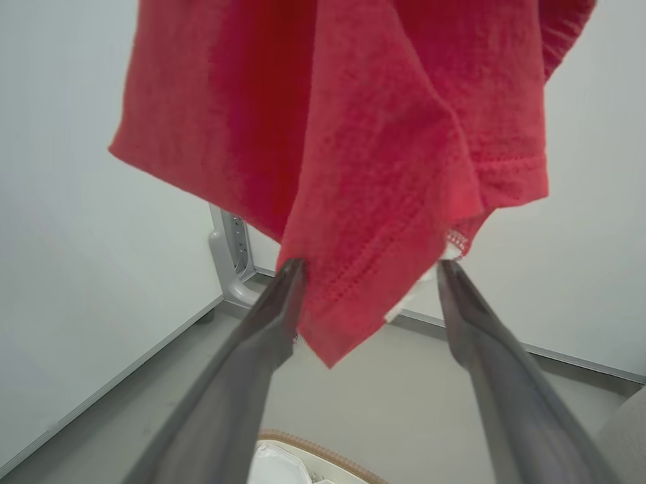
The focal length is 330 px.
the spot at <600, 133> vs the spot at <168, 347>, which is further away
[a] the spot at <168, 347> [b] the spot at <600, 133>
[a]
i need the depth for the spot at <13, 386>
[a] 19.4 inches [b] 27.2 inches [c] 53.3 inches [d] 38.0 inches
[a]
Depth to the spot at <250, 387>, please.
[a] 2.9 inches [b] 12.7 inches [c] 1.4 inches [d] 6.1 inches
[a]
